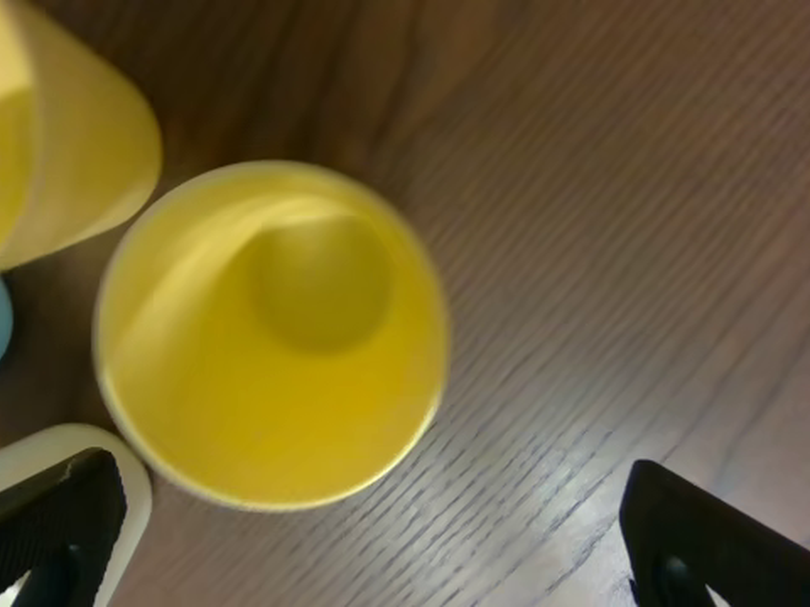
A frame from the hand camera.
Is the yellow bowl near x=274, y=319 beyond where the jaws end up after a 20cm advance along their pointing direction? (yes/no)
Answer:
no
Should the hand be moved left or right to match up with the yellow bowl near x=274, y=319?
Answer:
left
